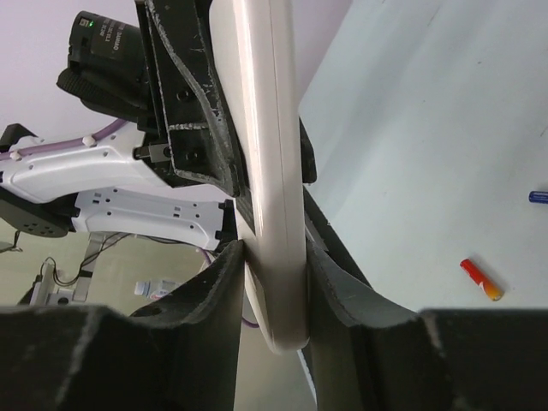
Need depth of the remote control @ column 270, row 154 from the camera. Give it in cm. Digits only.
9.9
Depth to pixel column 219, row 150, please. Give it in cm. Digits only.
11.8
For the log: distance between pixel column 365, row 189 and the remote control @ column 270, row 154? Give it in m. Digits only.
0.393
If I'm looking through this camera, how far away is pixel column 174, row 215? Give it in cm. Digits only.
47.2
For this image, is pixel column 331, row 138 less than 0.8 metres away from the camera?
Yes
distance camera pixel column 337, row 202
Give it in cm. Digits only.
52.1
